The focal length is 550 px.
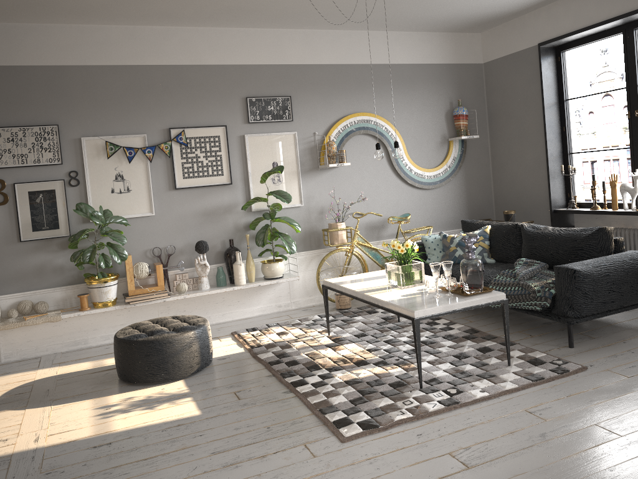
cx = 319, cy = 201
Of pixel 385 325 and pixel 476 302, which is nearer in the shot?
pixel 476 302

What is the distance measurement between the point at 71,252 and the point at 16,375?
1144 mm

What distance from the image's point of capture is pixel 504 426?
2879mm

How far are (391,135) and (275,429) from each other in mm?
4028

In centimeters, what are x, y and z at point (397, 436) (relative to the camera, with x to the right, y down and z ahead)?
(41, 122, 288)

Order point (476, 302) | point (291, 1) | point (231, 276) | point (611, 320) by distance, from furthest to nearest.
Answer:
point (231, 276) → point (291, 1) → point (611, 320) → point (476, 302)

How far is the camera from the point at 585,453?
2553 mm

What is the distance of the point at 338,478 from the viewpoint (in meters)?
2.53

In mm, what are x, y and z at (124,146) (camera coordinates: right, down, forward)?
(-1856, -530, 5271)

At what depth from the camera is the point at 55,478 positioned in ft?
9.06

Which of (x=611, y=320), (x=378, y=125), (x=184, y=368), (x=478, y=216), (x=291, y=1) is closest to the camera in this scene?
(x=184, y=368)

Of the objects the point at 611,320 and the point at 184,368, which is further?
the point at 611,320

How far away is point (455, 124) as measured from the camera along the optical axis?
21.9 feet

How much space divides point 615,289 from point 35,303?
15.9ft

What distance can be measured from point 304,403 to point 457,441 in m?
0.99

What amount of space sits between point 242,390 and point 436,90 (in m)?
4.39

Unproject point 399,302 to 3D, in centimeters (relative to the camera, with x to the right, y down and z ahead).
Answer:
(53, 67, 365)

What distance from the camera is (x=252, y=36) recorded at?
578 centimetres

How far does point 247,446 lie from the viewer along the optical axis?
9.57ft

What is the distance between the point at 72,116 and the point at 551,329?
458 cm

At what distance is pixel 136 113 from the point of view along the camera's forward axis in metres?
5.33

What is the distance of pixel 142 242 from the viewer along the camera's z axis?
5.36 m

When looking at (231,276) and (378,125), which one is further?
(378,125)
